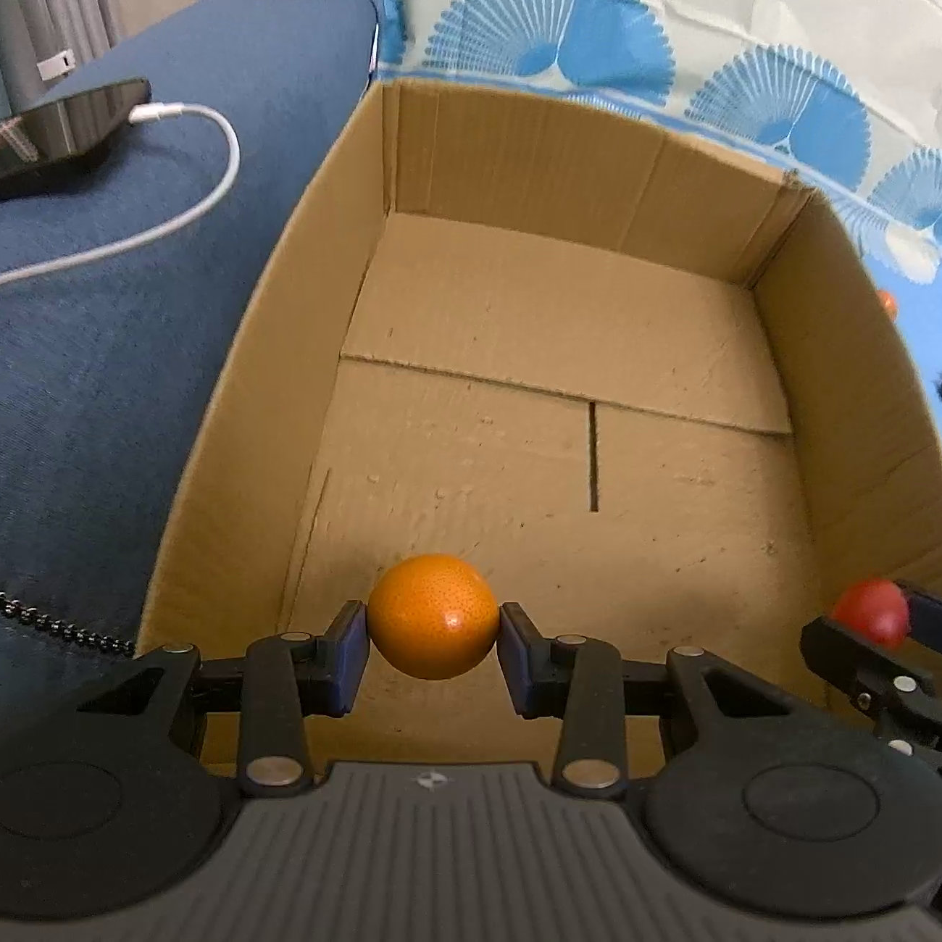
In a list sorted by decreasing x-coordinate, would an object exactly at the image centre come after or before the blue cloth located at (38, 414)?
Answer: Before
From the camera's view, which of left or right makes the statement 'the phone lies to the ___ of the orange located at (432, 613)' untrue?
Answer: Right
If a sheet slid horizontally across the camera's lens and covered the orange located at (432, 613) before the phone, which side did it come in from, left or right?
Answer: Right
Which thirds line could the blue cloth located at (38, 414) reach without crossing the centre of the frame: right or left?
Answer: Left
